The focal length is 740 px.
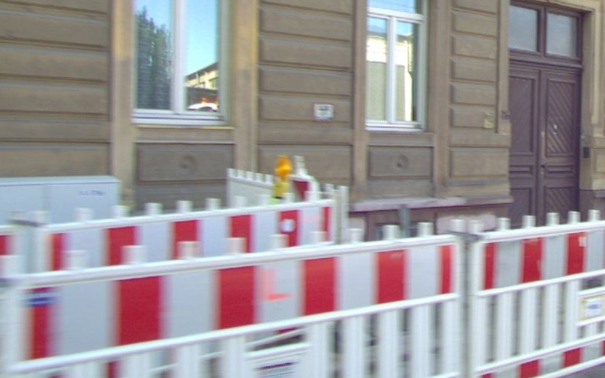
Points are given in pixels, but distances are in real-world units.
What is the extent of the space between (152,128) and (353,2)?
2594mm

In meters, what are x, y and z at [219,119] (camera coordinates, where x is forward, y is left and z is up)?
(8.00, 0.83, 0.70)

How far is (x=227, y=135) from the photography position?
7786 millimetres

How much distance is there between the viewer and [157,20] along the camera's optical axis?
26.5 feet

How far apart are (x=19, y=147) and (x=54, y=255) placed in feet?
9.71

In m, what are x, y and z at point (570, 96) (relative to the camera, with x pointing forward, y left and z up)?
(10.62, -4.01, 1.33)

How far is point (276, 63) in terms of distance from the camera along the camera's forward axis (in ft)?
26.2

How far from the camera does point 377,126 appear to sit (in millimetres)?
8864

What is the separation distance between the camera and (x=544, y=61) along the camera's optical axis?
10.2 metres

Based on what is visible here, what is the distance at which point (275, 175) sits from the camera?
801cm

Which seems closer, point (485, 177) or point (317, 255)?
point (317, 255)

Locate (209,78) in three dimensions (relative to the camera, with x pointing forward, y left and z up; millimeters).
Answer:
(8444, 988, 1161)

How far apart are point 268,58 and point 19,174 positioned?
259 cm

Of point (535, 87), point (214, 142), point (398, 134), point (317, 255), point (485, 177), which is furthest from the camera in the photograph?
point (535, 87)

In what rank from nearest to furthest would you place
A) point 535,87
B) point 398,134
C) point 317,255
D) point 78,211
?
point 78,211
point 317,255
point 398,134
point 535,87

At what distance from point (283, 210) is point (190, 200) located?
266 centimetres

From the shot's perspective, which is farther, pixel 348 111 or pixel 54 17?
pixel 348 111

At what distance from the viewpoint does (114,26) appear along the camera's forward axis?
7166 mm

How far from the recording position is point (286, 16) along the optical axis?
7959mm

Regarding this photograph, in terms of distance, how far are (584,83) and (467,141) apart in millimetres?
2722

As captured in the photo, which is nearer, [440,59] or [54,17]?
[54,17]

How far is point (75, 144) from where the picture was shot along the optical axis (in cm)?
705

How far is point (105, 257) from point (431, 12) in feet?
19.4
